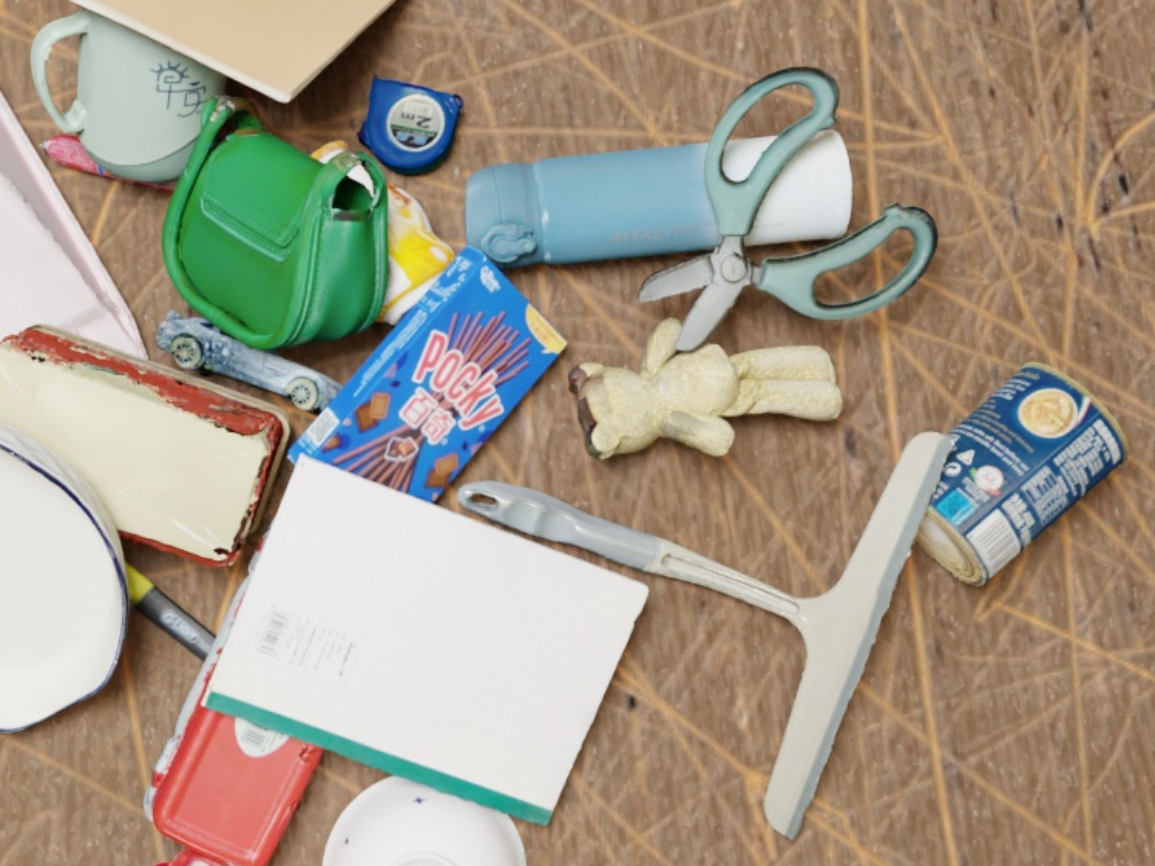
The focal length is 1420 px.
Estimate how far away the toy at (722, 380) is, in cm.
81.7
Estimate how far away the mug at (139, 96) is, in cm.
80.2
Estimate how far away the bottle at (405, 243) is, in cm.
82.5
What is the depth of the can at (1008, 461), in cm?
79.7
